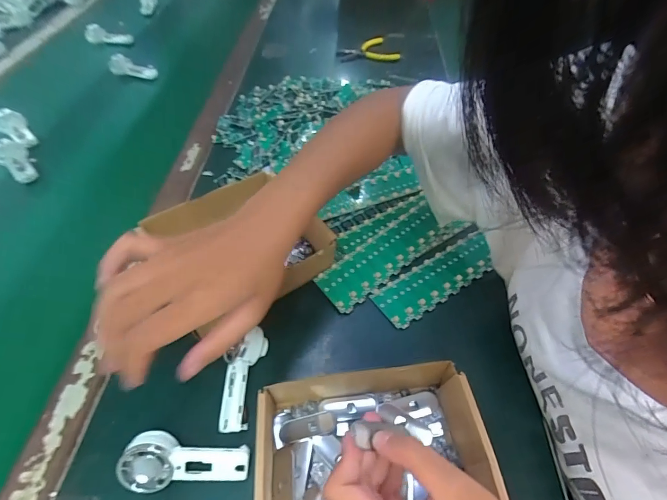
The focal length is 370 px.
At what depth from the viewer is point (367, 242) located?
429 millimetres

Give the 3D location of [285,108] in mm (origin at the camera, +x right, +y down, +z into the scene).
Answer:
(-77, -230, 595)

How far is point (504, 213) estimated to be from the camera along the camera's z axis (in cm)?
37.6

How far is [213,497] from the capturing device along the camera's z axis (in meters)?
0.28

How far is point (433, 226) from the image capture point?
45.4 centimetres

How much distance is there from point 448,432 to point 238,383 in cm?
18.6

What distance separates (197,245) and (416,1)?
99.4cm

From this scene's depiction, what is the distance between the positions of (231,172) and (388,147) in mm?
240

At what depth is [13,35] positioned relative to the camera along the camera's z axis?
0.80 metres

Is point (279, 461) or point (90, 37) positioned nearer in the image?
point (279, 461)

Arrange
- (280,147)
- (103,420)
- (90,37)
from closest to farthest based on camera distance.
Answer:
(103,420) → (280,147) → (90,37)

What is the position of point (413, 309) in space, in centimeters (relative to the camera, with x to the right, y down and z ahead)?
(8.5, 6.3, 38.9)

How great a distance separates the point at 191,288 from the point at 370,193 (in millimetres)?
307

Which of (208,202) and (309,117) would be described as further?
(309,117)

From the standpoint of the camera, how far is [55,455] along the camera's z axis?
0.30 m

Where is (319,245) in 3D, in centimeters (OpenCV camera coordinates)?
(-1.7, -0.5, 42.0)

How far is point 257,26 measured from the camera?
85.9cm

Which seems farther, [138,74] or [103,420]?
[138,74]

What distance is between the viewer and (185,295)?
8.97 inches

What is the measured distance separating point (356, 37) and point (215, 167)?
52.0 centimetres

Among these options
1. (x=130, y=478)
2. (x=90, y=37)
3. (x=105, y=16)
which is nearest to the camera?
(x=130, y=478)

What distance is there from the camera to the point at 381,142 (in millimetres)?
386

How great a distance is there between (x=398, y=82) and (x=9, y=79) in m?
0.70
